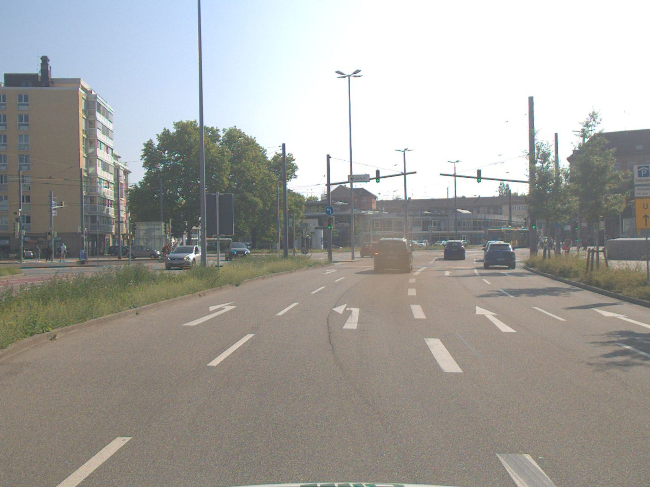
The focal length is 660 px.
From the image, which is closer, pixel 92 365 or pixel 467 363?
pixel 92 365

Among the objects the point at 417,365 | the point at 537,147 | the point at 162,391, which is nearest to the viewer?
the point at 162,391

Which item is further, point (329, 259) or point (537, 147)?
point (329, 259)

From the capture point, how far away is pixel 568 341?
10.6 m

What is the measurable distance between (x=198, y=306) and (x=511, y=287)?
12.0m

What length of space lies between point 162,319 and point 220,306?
275cm

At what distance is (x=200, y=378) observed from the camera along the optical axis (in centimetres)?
740

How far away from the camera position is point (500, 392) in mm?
6741

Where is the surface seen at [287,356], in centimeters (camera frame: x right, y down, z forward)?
(-50, 146, 890)

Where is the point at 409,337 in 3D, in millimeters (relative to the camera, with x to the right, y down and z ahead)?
(1386, 1471, 10830)

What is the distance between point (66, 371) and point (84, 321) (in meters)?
4.18

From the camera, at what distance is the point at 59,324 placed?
35.6 feet

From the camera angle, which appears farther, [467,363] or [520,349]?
[520,349]

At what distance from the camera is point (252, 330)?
11.4m

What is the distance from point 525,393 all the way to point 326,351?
10.3 ft

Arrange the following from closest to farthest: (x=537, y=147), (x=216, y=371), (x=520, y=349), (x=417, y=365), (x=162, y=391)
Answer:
(x=162, y=391) < (x=216, y=371) < (x=417, y=365) < (x=520, y=349) < (x=537, y=147)

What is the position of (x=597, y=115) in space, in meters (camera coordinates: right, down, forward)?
(10.47, -4.68, 25.33)

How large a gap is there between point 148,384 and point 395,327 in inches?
231

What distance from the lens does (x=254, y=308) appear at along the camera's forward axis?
50.4 ft

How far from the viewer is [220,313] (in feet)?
46.9

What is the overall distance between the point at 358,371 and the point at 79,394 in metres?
3.16

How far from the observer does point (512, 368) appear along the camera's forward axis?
824 centimetres

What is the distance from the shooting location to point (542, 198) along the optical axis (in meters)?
35.7
